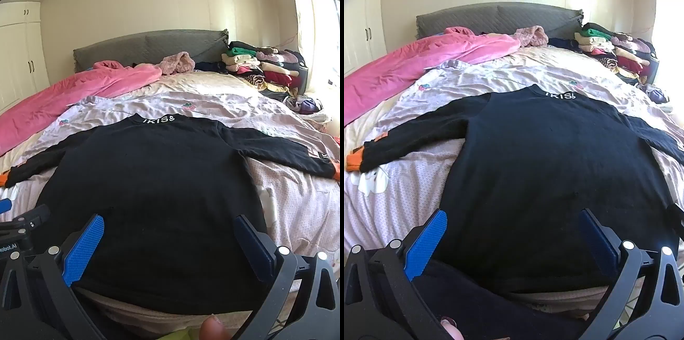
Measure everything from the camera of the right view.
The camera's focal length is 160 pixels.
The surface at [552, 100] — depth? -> 382 millimeters.
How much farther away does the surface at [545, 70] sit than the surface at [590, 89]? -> 91 millimeters.
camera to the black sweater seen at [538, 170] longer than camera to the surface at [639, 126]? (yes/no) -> No.
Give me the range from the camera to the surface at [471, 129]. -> 265 millimeters.
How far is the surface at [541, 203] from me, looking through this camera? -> 209 millimeters.
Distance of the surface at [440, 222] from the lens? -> 101 millimeters.
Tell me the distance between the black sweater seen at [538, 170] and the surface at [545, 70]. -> 539 millimeters.
